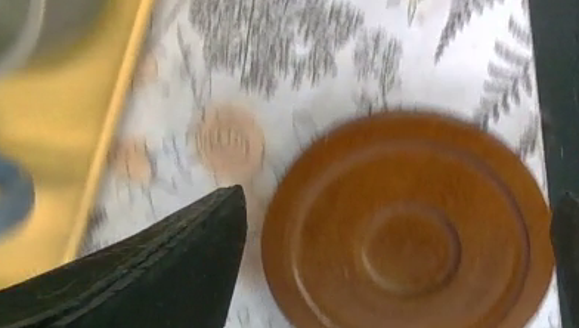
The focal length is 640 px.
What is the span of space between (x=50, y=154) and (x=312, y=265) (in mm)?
108

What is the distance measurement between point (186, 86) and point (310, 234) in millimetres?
71

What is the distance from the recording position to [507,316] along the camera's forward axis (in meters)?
0.235

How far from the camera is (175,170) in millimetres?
255

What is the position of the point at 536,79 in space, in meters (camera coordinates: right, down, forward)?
(0.087, -0.030, 0.211)

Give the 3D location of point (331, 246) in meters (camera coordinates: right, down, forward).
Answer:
(0.017, 0.031, 0.241)

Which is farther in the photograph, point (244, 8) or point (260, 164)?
point (260, 164)

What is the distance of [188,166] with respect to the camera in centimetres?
25.3

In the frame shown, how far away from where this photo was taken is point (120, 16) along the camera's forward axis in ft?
0.768

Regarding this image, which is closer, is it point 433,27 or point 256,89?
point 433,27

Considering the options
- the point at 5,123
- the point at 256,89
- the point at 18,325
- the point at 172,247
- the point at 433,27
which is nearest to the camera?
the point at 18,325

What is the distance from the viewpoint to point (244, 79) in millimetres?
235

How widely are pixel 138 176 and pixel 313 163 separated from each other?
72mm

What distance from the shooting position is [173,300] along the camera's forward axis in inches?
4.41

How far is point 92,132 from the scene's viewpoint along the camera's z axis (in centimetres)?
25.3

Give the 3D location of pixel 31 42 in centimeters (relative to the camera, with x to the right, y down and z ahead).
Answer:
(-6.9, -3.4, 18.7)

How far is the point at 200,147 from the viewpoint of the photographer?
0.816 feet

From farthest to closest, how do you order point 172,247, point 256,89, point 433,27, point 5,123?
point 5,123, point 256,89, point 433,27, point 172,247

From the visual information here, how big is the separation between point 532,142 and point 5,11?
192mm

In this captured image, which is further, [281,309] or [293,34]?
[281,309]

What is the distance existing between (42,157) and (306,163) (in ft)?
0.338

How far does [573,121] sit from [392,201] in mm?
72

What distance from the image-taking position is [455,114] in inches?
8.74
